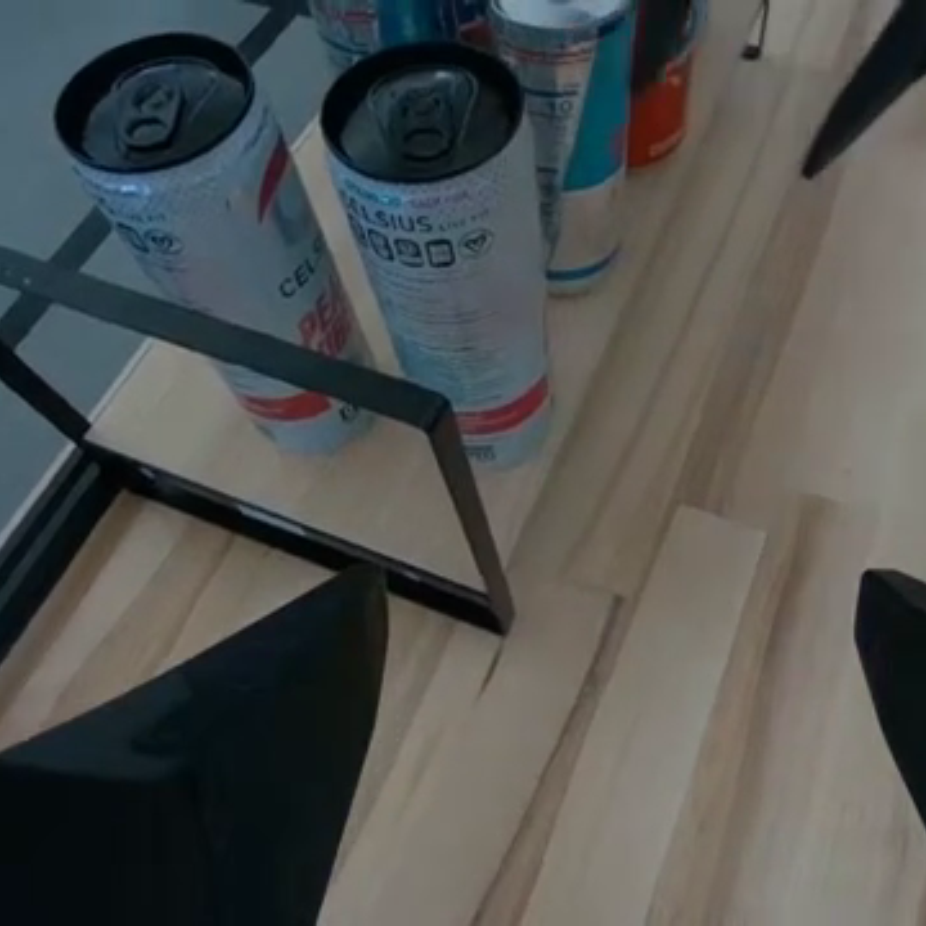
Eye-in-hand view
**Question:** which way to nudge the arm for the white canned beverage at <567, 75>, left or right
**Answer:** left

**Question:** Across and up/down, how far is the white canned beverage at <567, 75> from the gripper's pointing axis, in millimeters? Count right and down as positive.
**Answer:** (-12, -85)

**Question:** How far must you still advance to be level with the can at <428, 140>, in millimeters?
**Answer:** 139

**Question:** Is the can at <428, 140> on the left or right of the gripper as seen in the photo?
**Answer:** left

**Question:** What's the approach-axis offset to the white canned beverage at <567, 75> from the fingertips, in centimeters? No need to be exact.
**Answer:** 21

